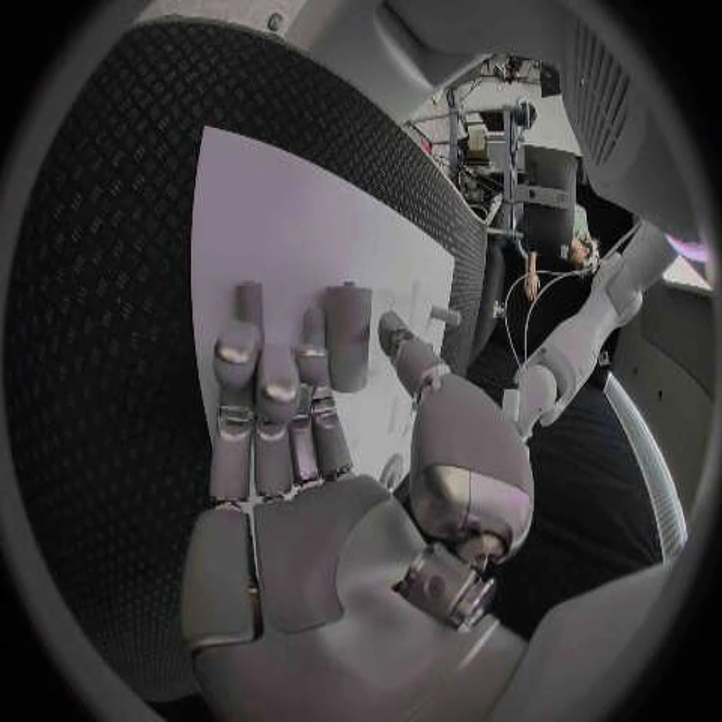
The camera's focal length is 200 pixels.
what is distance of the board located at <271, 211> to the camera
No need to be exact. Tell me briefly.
About 10 cm.

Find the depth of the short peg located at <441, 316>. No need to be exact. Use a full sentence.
The camera is 27 cm from the short peg located at <441, 316>.

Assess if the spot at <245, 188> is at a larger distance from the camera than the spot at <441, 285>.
no

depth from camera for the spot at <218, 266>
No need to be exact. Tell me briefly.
It's about 9 cm away.

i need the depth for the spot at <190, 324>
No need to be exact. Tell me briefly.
Close to 9 cm.

